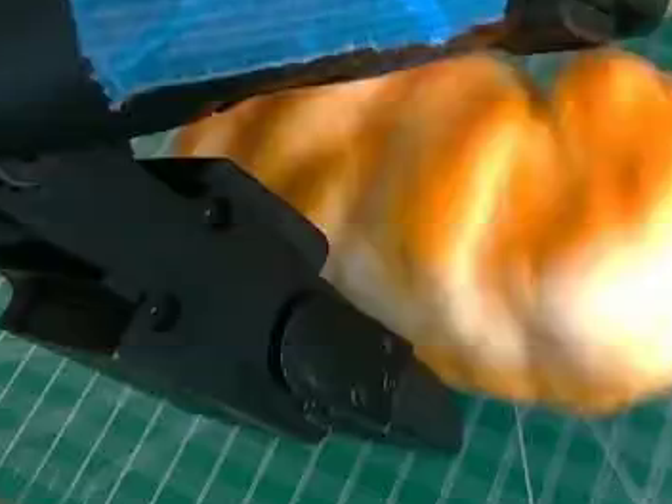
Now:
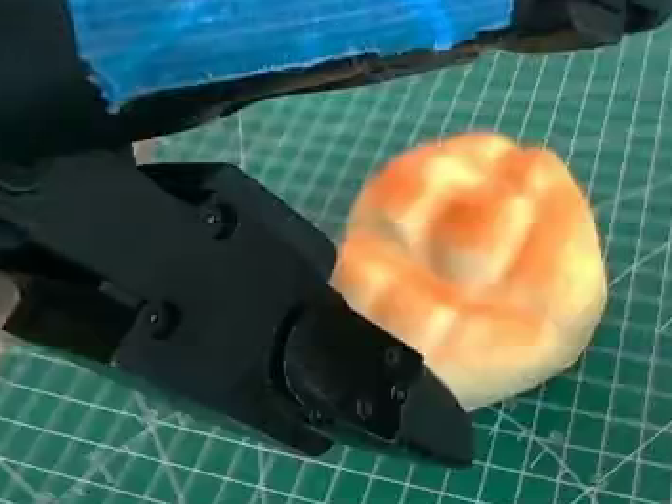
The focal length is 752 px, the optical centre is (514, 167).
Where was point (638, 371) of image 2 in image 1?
out of view
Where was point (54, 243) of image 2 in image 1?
on the gripper
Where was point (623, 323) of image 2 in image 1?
out of view
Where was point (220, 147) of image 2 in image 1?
out of view
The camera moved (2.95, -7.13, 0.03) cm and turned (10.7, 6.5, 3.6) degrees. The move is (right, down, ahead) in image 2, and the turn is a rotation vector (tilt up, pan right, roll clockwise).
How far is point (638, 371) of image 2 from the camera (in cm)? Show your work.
In image 1: out of view, so can't triangulate
Depth by eye ≈ 20.7 cm
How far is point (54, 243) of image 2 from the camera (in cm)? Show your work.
In image 1: it moves with the camera, so can't triangulate
Depth by eye ≈ 6.7 cm
